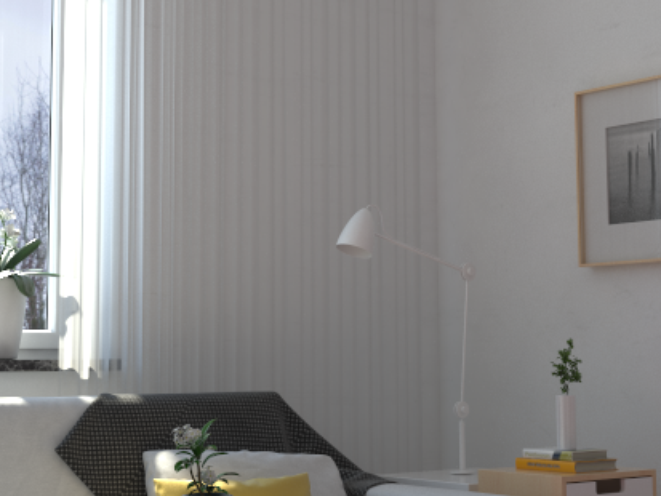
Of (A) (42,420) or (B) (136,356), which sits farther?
(B) (136,356)

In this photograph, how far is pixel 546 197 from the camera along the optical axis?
172 inches

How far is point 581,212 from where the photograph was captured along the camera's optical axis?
4191 mm

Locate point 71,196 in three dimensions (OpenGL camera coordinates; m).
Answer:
(-0.71, 0.14, -3.90)

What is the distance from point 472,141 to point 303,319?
859mm

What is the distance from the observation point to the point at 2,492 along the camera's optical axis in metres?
3.36

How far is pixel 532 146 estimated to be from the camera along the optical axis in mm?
4428

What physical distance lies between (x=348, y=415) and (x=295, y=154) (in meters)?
0.82

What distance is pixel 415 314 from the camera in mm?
4577

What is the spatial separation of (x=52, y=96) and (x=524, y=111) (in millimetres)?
1461

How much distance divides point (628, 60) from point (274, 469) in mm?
1594

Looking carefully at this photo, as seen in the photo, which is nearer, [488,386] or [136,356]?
[136,356]

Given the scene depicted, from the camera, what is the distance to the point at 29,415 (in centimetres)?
348

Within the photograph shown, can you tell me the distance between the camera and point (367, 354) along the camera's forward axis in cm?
445

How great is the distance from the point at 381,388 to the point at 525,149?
34.5 inches

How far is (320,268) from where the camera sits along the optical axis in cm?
436

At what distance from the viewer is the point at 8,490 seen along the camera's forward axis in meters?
3.37

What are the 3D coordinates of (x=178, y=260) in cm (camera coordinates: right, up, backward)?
(-44, -3, -407)

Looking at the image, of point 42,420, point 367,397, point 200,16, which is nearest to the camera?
point 42,420

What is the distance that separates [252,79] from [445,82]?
0.81 meters

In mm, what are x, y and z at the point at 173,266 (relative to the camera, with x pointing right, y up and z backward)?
(-449, -52, -4073)

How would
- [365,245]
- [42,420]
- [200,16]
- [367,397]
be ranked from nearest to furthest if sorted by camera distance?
[42,420], [365,245], [200,16], [367,397]
